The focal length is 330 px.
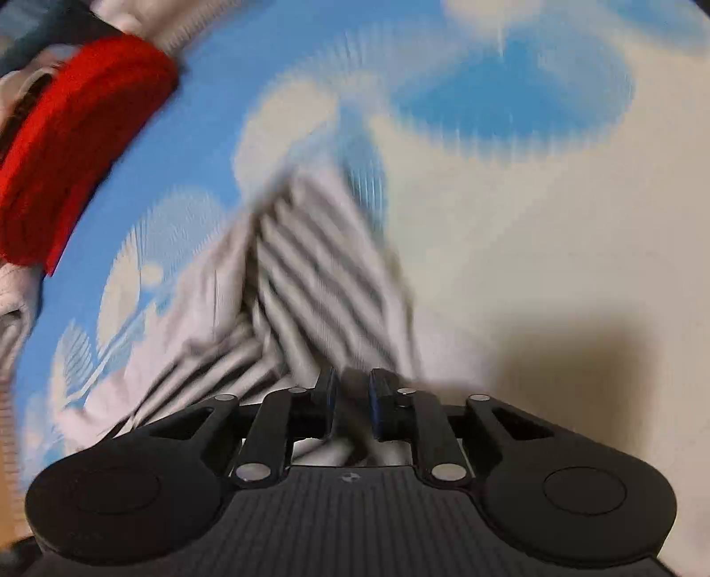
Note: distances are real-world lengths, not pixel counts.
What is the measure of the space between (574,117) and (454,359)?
204 millimetres

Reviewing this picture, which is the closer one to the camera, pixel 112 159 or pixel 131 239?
pixel 131 239

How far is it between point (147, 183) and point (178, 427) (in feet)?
1.524

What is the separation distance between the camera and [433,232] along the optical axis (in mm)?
204

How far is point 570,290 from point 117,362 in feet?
1.432

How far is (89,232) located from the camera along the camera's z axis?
460 mm

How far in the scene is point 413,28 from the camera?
275 mm

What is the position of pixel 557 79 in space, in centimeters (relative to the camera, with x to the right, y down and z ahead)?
(17.1, -18.5, 19.3)

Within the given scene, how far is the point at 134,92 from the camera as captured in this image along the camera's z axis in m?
0.408

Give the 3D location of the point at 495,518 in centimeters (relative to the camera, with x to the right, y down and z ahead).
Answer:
(2.3, 3.7, 4.2)

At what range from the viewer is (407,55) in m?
0.263

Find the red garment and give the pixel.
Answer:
[76,142]

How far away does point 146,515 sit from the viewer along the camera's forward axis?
0.038 meters

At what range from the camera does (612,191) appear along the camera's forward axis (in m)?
0.160

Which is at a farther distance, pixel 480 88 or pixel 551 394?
pixel 480 88

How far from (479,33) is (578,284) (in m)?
0.273

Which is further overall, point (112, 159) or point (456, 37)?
point (112, 159)

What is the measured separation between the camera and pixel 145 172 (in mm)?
414
